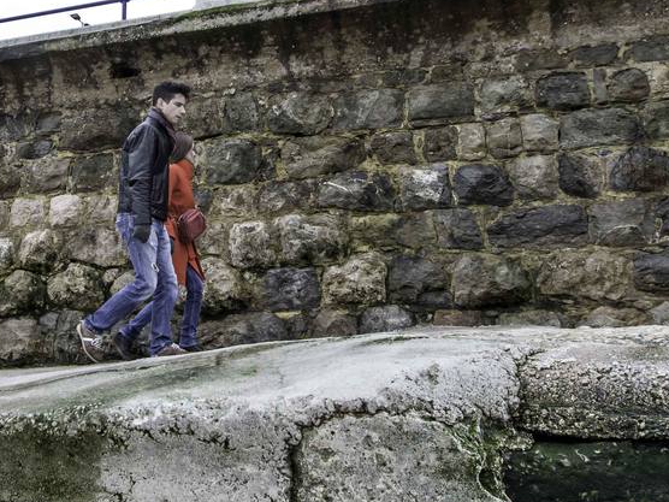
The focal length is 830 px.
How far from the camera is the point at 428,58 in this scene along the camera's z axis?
559 centimetres

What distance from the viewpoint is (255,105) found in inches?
225

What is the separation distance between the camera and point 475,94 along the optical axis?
550 centimetres

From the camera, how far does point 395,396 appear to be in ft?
6.21

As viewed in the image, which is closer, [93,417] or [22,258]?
[93,417]

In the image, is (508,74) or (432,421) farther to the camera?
(508,74)

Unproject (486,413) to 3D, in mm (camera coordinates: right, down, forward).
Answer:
(310, 345, 1895)

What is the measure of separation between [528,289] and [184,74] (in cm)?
270

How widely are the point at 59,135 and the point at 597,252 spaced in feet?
12.2

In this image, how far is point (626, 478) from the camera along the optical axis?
1.83 metres

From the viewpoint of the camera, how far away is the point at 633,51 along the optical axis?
5418 millimetres

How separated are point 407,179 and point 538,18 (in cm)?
126

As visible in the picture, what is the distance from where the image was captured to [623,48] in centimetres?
543

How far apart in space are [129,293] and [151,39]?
2.17 metres

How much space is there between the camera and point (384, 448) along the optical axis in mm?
1858

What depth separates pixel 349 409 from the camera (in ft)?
6.21

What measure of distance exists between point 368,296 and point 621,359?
3.33m

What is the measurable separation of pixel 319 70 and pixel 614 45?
1.77 meters

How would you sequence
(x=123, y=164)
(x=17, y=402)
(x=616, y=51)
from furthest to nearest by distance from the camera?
(x=616, y=51), (x=123, y=164), (x=17, y=402)

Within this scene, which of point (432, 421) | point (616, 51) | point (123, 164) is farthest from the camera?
point (616, 51)

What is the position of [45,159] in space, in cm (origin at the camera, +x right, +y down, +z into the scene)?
(-217, -69, 595)

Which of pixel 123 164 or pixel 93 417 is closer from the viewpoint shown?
pixel 93 417

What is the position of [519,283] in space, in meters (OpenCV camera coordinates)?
(1.03, 0.18, 5.19)
